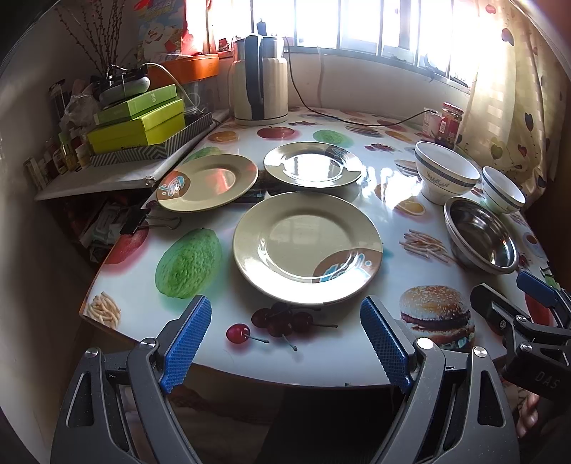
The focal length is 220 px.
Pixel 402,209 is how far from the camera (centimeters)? 26.4 cm
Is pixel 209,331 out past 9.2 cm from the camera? yep
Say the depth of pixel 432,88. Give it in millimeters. 498 mm
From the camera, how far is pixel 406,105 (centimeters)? 57.7 cm
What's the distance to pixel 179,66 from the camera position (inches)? 15.8 in
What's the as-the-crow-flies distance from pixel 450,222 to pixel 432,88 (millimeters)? 691 mm
